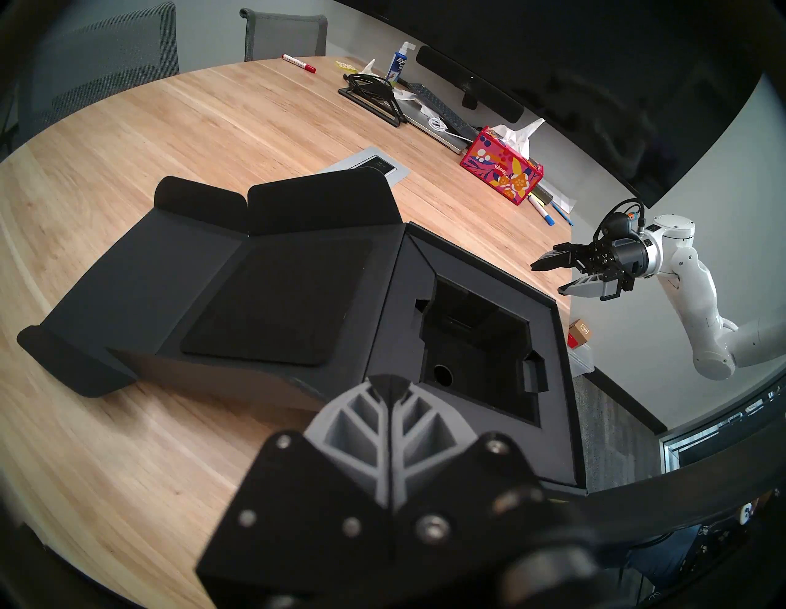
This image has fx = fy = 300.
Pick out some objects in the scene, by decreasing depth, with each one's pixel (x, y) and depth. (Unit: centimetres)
brown cardboard box: [579, 333], 151.0 cm
black soundbar: [476, 89], 103.0 cm
black keyboard: [452, 120], 102.6 cm
blue spray bottle: [398, 60], 102.1 cm
black cable: [375, 89], 91.6 cm
colorful tissue box: [488, 158], 85.5 cm
gray mesh chair: [268, 35], 84.0 cm
open black box: [302, 290], 26.6 cm

